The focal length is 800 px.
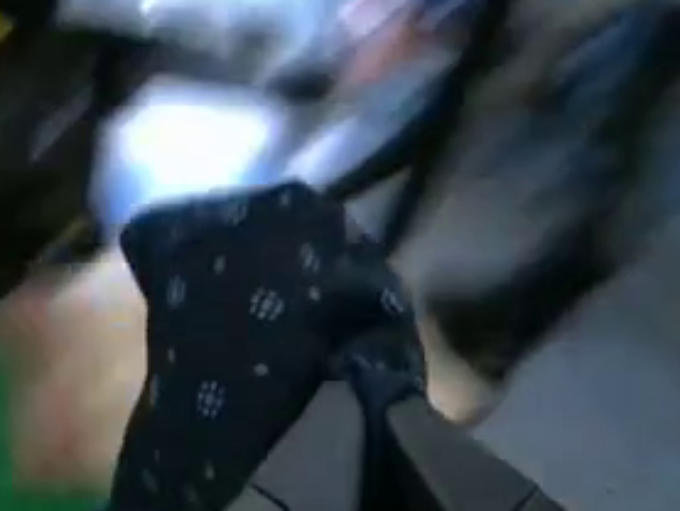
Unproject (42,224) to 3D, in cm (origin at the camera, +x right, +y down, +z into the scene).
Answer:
(-12.5, -1.3, 32.4)

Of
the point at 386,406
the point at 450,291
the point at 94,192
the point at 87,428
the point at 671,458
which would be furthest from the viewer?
the point at 671,458

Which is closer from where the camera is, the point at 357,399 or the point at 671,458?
the point at 357,399

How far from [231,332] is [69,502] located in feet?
1.845

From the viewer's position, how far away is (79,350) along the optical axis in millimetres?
659

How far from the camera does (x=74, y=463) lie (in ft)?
2.060

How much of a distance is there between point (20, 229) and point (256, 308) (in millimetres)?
227

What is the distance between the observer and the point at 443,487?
0.242 ft

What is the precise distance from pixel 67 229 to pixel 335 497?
29.0 centimetres

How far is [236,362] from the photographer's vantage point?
4.87 inches

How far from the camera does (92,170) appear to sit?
0.328m

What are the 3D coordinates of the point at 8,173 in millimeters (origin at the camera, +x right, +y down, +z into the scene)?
(-132, -33, 307)

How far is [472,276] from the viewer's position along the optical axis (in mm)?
995

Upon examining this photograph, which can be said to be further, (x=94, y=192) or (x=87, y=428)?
(x=87, y=428)

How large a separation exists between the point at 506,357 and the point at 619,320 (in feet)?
5.557

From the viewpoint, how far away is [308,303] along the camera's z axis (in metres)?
0.123

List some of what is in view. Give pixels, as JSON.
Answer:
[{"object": "navy shirt", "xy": [281, 332]}]

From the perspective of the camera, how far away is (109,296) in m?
0.687
